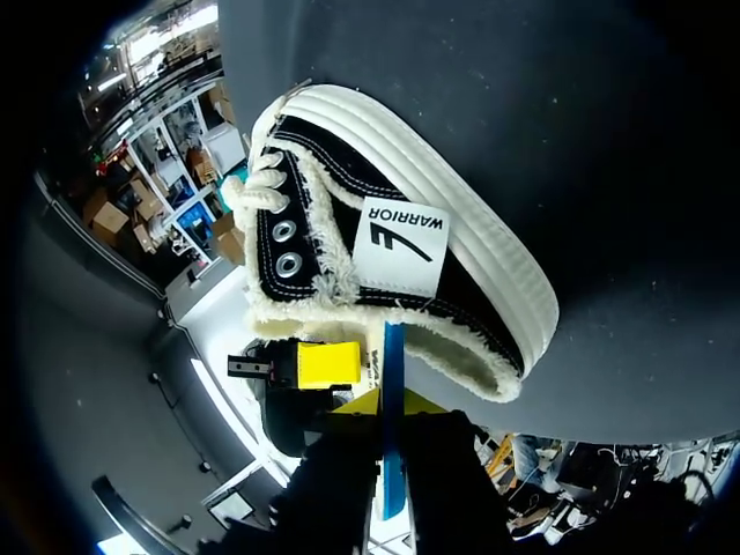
(1) Farther one, pixel column 532, row 360 or pixel column 230, row 387?
Solution: I'd go with pixel column 230, row 387.
(2) Farther one, pixel column 224, row 297 or pixel column 480, row 226?
Solution: I'd go with pixel column 224, row 297.
(3) Farther one, pixel column 371, row 109 or pixel column 512, row 406?
Solution: I'd go with pixel column 512, row 406.
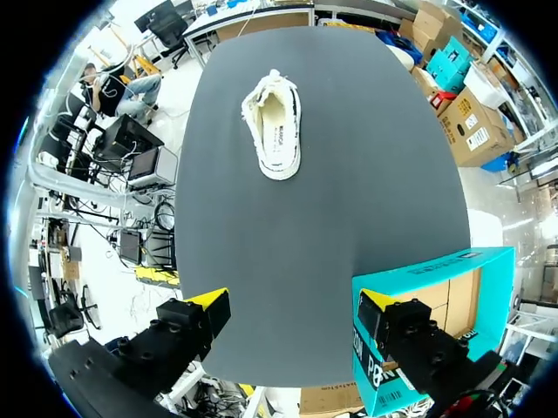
(4) Farther one, pixel column 208, row 307 or pixel column 442, row 254?
Solution: I'd go with pixel column 442, row 254.
(5) Farther one, pixel column 287, row 360 or pixel column 137, row 230?
Solution: I'd go with pixel column 137, row 230.
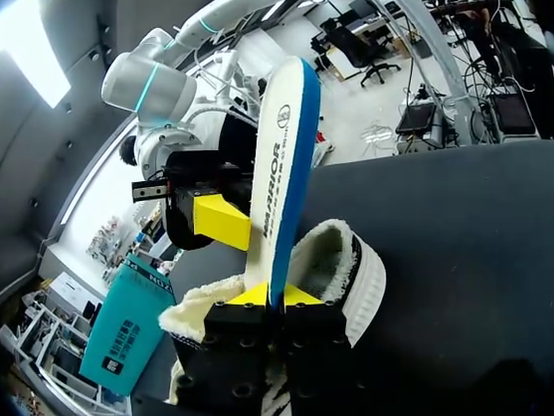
(6) Farther one, pixel column 350, row 184 or pixel column 334, row 230?
Solution: I'd go with pixel column 350, row 184.
(7) Farther one, pixel column 418, row 127 or pixel column 344, row 84?
Solution: I'd go with pixel column 344, row 84.
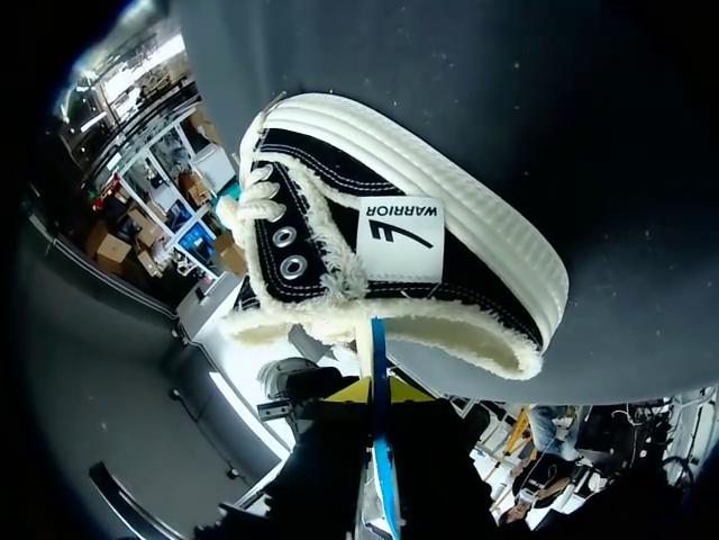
(8) Farther one, pixel column 282, row 438 or pixel column 300, row 394?
Solution: I'd go with pixel column 282, row 438.
(9) Farther one, pixel column 524, row 168 or pixel column 244, row 383?
Solution: I'd go with pixel column 244, row 383.
